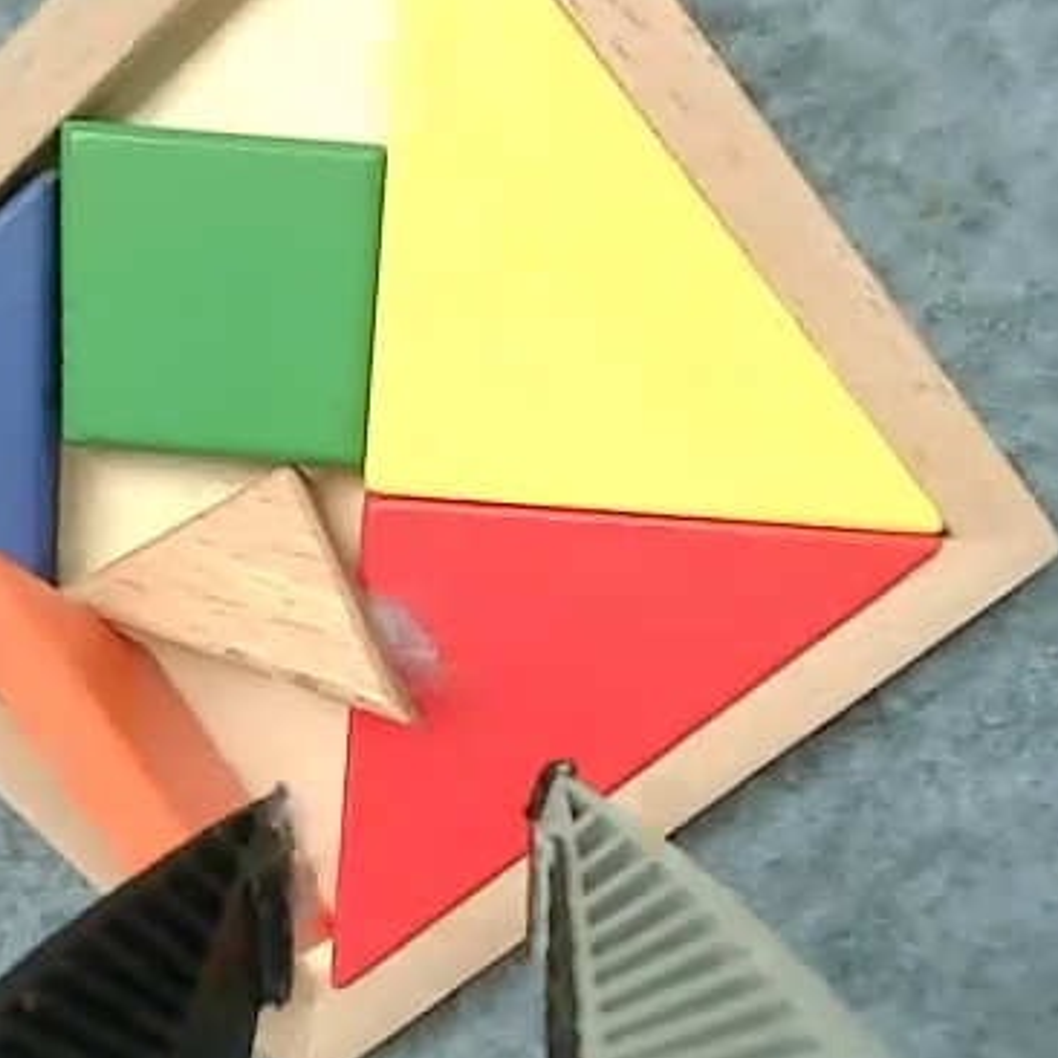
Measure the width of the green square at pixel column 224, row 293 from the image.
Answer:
Approx. 1.4 inches.
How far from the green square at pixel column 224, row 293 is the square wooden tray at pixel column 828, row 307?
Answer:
Approx. 2.7 inches.
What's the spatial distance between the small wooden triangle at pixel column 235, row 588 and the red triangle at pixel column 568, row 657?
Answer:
Approx. 1.6 inches.
